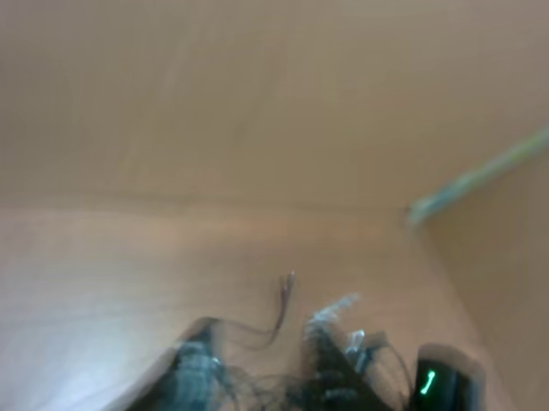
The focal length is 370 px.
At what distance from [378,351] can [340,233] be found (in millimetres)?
262

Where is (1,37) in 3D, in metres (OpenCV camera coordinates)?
(-0.250, -0.155, 0.332)

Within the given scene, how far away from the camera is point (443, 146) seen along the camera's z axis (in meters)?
0.799

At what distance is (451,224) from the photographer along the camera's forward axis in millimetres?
1033

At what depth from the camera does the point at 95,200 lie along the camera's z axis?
0.558 meters

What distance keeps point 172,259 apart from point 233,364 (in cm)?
18.6

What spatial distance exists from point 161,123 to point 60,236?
0.211 meters

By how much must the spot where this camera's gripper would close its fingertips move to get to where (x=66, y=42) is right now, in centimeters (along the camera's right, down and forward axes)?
(-19.9, -19.3, 26.0)

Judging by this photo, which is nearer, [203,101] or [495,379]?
[203,101]

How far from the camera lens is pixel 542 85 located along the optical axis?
69.7 centimetres

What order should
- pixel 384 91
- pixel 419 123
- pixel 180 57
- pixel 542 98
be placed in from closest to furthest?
pixel 180 57 → pixel 384 91 → pixel 419 123 → pixel 542 98

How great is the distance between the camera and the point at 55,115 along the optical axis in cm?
42.5

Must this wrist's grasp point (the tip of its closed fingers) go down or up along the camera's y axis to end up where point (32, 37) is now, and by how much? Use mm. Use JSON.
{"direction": "up", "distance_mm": 192}

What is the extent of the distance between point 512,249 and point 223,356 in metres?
0.758

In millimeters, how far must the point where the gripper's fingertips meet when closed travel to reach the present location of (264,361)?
538

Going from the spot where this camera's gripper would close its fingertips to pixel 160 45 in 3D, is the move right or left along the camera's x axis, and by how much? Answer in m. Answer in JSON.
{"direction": "left", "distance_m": 0.117}

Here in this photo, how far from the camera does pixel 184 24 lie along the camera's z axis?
1.234 feet

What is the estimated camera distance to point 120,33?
1.193ft

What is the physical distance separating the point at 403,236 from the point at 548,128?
0.416 m

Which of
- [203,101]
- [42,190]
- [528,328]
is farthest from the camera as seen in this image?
[528,328]

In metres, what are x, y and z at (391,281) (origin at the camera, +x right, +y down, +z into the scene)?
(0.277, 0.180, 0.885)

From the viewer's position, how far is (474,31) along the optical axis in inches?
20.33

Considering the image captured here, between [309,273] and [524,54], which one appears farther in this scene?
[309,273]

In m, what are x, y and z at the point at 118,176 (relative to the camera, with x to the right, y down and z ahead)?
(-0.235, -0.044, 0.554)

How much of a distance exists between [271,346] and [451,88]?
0.521 m

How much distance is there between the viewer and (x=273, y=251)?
0.716m

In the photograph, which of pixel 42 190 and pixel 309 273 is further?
pixel 309 273
